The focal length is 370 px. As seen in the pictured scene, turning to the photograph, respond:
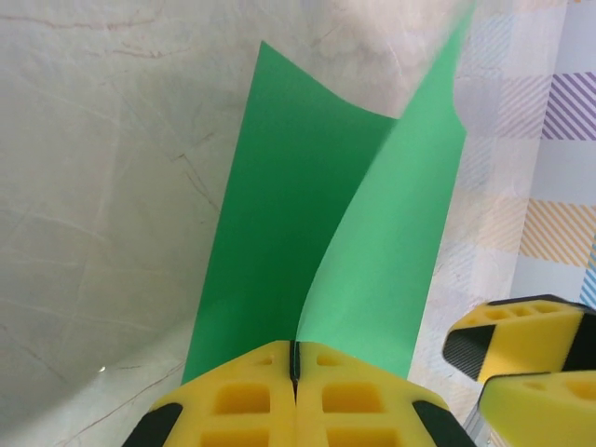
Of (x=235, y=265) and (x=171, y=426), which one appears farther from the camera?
(x=235, y=265)

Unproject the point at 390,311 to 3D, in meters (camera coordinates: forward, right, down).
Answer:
(0.207, 0.056, 0.049)

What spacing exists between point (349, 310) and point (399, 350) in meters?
0.08

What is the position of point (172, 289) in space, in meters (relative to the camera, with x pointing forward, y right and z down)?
(0.099, -0.033, 0.017)

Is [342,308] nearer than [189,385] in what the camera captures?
No

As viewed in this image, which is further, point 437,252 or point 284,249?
point 437,252

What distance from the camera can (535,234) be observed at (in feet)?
1.74

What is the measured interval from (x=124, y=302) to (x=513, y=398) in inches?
4.95

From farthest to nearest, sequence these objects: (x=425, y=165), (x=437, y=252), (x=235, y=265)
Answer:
(x=437, y=252) → (x=425, y=165) → (x=235, y=265)

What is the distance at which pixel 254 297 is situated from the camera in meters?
0.12

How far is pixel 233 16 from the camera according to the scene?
0.10m

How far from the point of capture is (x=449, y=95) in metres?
0.22

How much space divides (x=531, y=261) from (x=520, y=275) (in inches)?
1.09

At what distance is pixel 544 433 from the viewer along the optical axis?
0.11 metres

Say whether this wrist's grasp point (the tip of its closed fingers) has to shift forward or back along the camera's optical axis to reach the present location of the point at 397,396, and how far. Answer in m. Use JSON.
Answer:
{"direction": "back", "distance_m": 0.029}

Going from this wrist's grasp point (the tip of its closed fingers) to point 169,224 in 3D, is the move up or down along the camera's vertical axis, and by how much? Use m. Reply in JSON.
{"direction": "up", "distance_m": 0.035}

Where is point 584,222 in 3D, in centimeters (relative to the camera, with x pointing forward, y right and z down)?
(49.1, 39.6, -0.4)

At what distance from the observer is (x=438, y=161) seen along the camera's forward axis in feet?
0.73

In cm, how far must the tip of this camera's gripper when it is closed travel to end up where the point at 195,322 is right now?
3.3

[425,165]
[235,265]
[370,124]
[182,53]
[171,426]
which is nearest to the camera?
[171,426]

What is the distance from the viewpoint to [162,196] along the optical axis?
9.1 cm

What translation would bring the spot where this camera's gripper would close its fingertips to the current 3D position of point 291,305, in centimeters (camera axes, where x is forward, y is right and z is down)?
(4.3, -0.1, -0.5)

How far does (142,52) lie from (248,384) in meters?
0.07

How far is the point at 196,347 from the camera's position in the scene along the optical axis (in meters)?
0.11

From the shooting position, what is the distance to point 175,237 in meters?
0.10

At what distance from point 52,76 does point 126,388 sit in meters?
0.07

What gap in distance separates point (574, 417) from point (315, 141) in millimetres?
118
